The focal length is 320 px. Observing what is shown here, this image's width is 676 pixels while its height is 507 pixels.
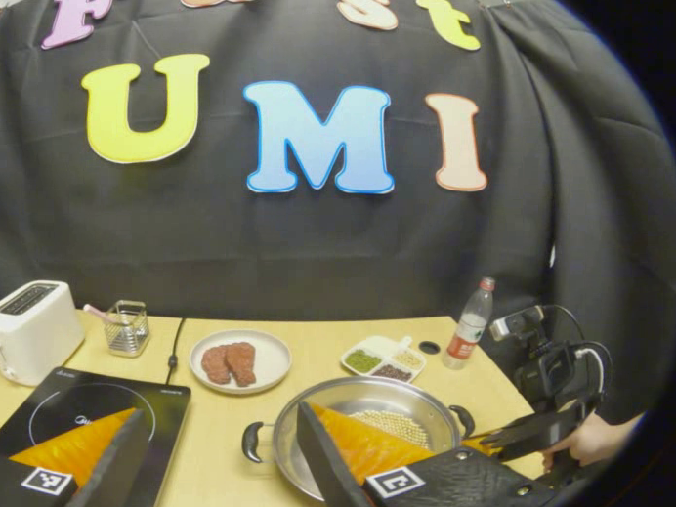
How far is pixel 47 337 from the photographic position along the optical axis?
406 millimetres

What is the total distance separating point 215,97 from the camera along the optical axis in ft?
2.162

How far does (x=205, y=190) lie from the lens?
2.371 ft

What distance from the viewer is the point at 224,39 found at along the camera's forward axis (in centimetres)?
61.5

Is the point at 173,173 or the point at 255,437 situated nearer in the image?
the point at 255,437

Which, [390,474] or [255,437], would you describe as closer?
[390,474]

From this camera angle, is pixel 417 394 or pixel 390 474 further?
pixel 417 394

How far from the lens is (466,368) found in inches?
28.30

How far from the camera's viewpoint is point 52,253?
62.6cm

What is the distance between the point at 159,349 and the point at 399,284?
0.712m

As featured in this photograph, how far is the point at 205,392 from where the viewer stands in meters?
0.517

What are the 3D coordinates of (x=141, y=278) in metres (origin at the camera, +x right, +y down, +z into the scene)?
(-0.538, 0.081, 0.735)

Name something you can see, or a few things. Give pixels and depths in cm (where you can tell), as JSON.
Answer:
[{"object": "pot", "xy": [362, 420]}, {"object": "induction cooktop", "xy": [89, 410], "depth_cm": 32.8}]

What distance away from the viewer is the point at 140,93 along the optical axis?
0.592 meters

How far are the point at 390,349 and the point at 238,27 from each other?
103.9cm

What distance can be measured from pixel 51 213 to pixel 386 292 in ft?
3.423

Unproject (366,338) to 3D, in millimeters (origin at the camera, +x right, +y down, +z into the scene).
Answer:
(87, 248, 802)

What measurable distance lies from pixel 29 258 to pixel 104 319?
45.6cm
